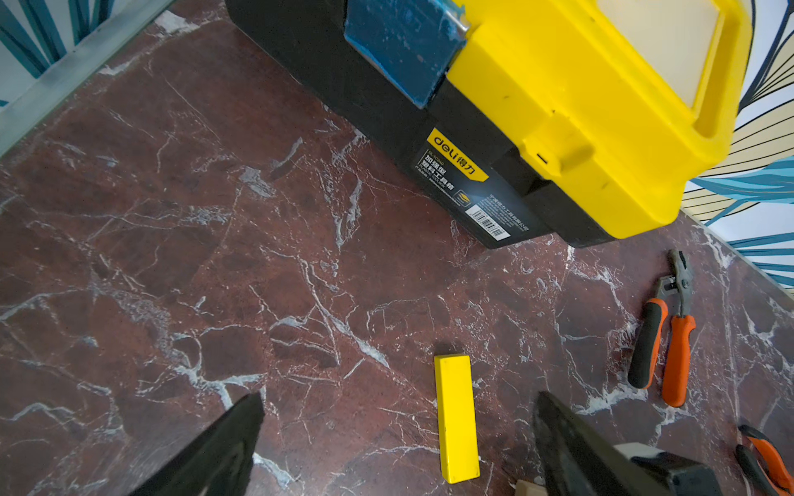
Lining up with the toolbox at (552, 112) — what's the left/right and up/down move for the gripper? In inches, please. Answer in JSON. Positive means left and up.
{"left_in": -3.0, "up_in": 3.2}
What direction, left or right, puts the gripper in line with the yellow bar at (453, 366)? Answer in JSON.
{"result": "right"}
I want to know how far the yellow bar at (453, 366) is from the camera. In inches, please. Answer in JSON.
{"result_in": 9.6}
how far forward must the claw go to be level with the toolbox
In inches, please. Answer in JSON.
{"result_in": 3.5}
